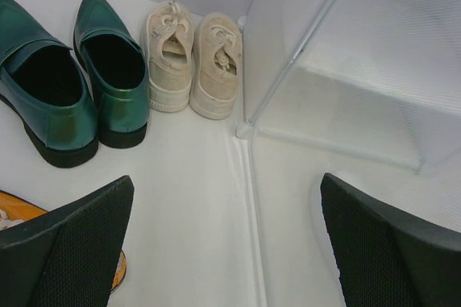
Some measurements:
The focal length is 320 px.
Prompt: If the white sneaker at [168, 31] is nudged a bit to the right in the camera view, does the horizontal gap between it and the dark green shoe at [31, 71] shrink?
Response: No.

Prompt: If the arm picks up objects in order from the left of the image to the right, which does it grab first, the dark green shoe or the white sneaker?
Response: The dark green shoe.

